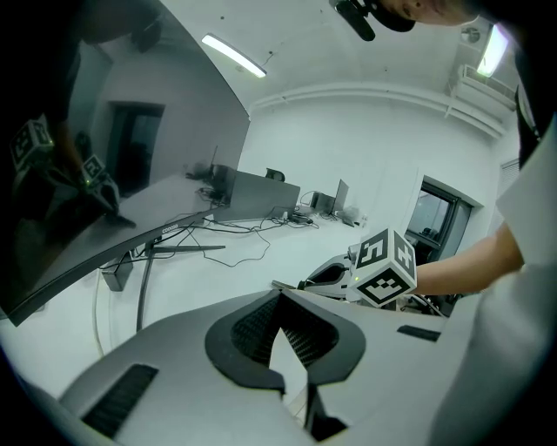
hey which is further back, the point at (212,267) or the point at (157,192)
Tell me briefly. The farther one is the point at (212,267).
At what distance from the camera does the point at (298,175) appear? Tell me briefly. 2572 millimetres or so.
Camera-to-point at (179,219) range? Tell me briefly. 262 millimetres, roughly.
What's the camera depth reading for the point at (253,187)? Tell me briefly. I'd say 661 millimetres.
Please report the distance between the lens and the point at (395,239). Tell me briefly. Looks like 135 millimetres.
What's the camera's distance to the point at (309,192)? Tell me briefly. Estimated at 2463 millimetres.
